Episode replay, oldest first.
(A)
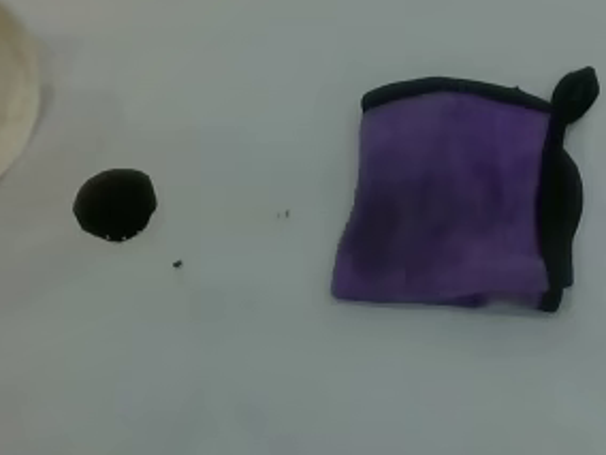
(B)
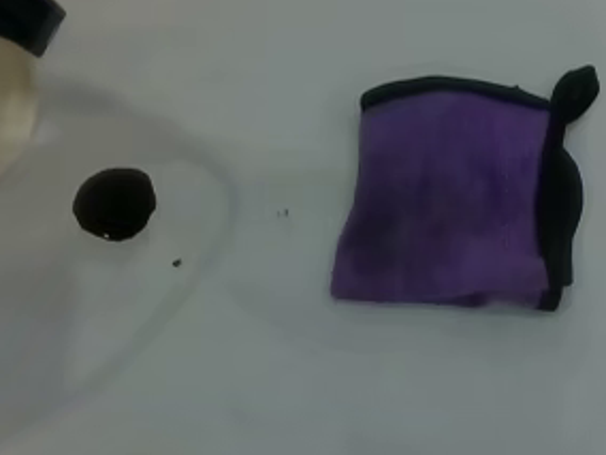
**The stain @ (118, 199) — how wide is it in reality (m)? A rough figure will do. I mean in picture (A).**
0.04m

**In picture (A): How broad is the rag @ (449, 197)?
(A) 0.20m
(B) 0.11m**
(B) 0.11m

